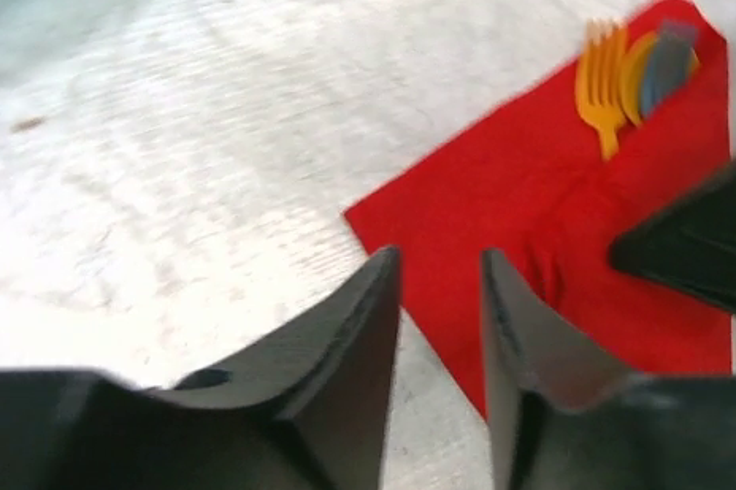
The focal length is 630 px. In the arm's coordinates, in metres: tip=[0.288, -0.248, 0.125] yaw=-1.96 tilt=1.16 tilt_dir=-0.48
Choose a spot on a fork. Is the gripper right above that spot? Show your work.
Fork: at (598, 97)
Where the gripper would land: (398, 299)
Gap right in the image ≈ 0.088 m
Gap up in the image ≈ 0.092 m
Image right, in the arm's axes = (cos(yaw), sin(yaw)) = (cos(-1.96), sin(-1.96)) = (-0.379, -0.925)
Image up, in the arm's axes = (-sin(yaw), cos(yaw)) = (0.925, -0.379)
Move = gap right × image right + gap up × image up = 0.088 × (-0.379, -0.925) + 0.092 × (0.925, -0.379) = (0.052, -0.116) m
New position = tip + move = (0.288, -0.248) + (0.052, -0.116) = (0.340, -0.364) m
Length of the move = √(0.052² + (-0.116)²) = 0.127 m
Lined up (within 0.02 m)? 0.127 ≥ 0.02, so no
